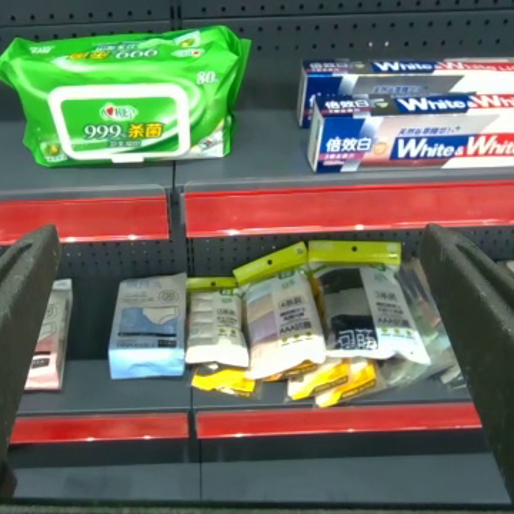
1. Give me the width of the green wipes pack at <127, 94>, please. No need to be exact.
108 millimeters
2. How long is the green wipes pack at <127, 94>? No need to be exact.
184 millimeters
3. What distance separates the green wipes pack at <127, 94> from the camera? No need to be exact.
387 millimeters
